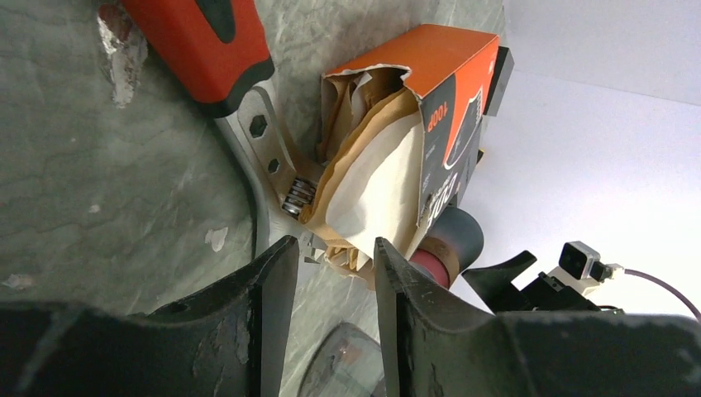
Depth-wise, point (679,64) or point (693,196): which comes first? point (679,64)
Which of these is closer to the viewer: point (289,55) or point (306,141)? point (289,55)
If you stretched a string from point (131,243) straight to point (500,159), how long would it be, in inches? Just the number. 34.7
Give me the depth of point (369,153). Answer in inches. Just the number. 5.9
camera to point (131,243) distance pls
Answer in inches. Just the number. 4.3
